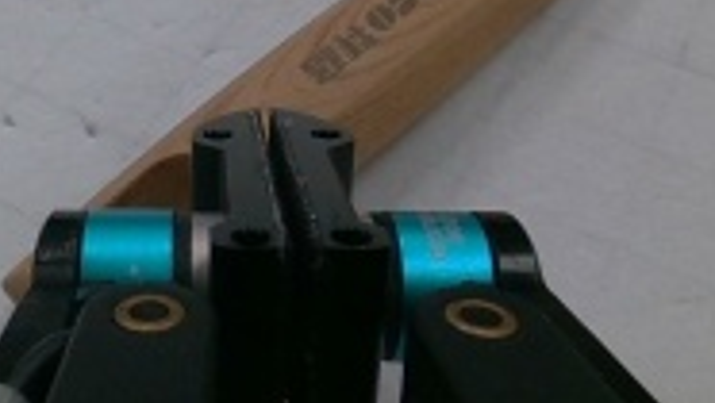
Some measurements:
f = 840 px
Input: ok so the point at (470, 293) and the point at (294, 113), which one is further away from the camera in this shot
Output: the point at (294, 113)
Input: What's the distance to the point at (528, 320) from the camera position?
Output: 7.3 cm
Input: Depth estimate for the point at (501, 147), please.
Output: 14.2 cm
Input: Is it more than 18 cm from the camera to the point at (467, 59)? Yes or no?
Output: no
Input: please estimate depth for the point at (536, 44)
Output: 15.4 cm
Input: Give the depth of the point at (163, 74) relative to the camera.
Output: 14.2 cm
